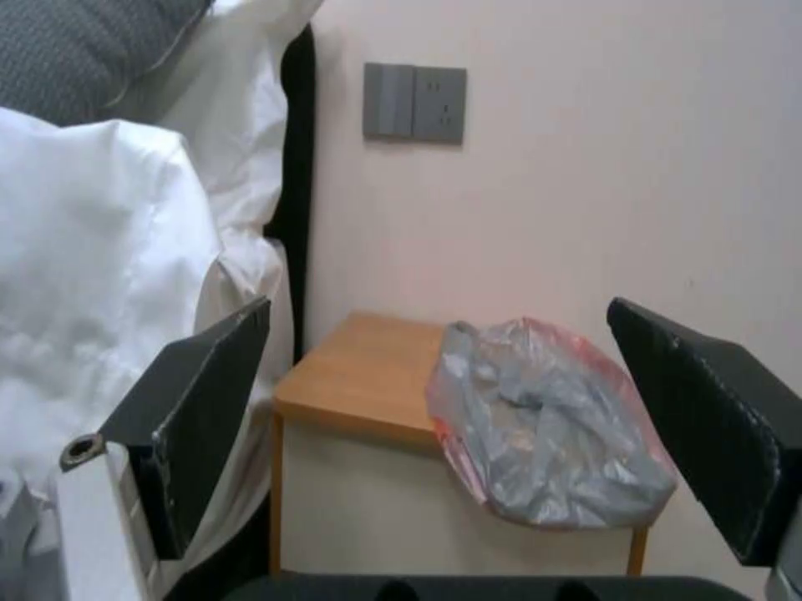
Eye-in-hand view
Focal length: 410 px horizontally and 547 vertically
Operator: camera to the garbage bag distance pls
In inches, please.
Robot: 15.1 in
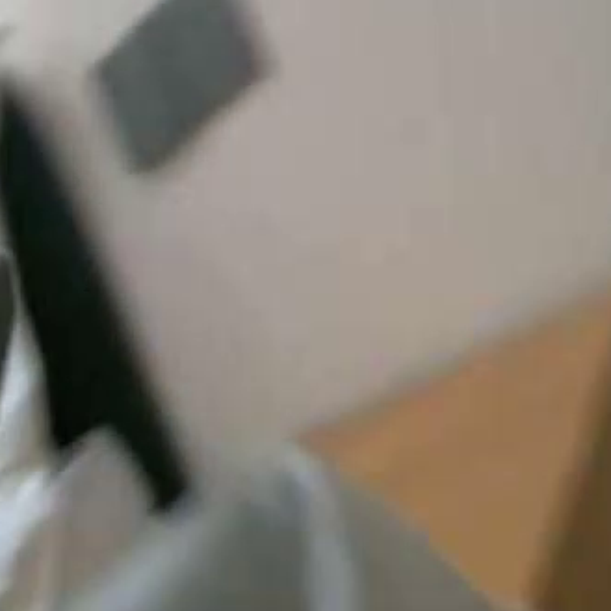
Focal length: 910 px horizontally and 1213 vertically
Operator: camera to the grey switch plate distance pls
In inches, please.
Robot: 32.6 in
